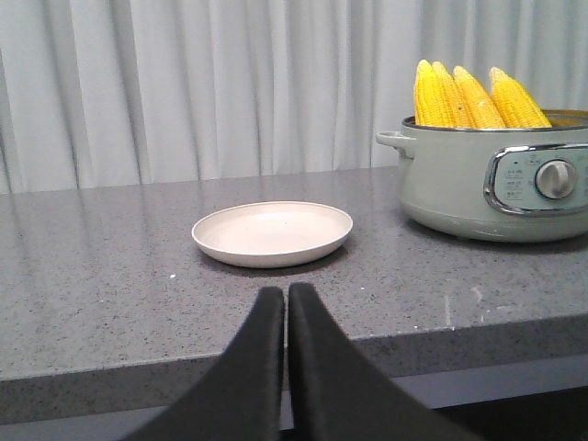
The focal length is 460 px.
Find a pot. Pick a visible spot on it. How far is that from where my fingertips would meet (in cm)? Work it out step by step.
Where the fingertips would meet: at (284, 316), depth ≈ 12.0 cm
Pot: at (487, 184), depth ≈ 48.4 cm
Forward = object depth − fingertip depth = 48.4 − 12.0 = 36.4 cm
Right of the fingertips ≈ 21.3 cm
Down from the fingertips ≈ -4.9 cm
Distance = √(forward² + right² + down²) = √(36.4² + 21.3² + (-4.9)²) = 42.5 cm
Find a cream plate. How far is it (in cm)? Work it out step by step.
Position in the image: (285, 233)
Edge pixels: (195, 239), (350, 229)
Size in pixels = √((350 − 195)² + (239 − 229)²) = 155 px
True size ≈ 18.5 cm
Distance = focal length × true size / size in pixels = 460 × 18.5 / 155 = 54.9 cm
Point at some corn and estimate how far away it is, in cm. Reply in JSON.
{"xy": [519, 110], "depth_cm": 61.3}
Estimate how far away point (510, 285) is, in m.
0.44
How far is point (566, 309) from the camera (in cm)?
38.9
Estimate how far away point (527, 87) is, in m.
0.98
